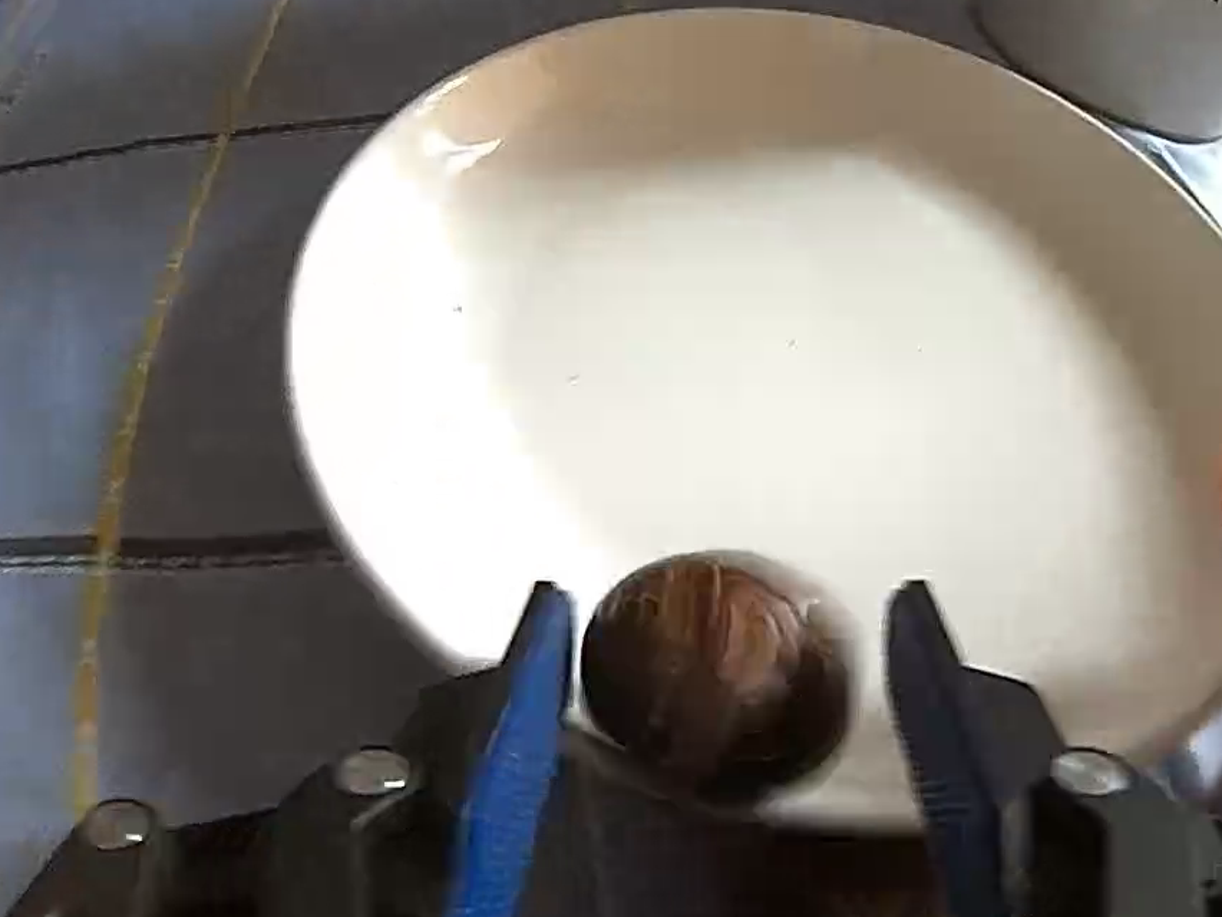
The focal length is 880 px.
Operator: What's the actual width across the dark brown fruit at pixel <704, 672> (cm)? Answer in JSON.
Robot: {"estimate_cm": 3.7}
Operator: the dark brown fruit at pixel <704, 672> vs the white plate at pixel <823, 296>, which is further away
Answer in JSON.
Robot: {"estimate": "white plate"}
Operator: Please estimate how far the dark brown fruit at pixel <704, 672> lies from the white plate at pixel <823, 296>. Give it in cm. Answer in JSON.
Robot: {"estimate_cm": 14.8}
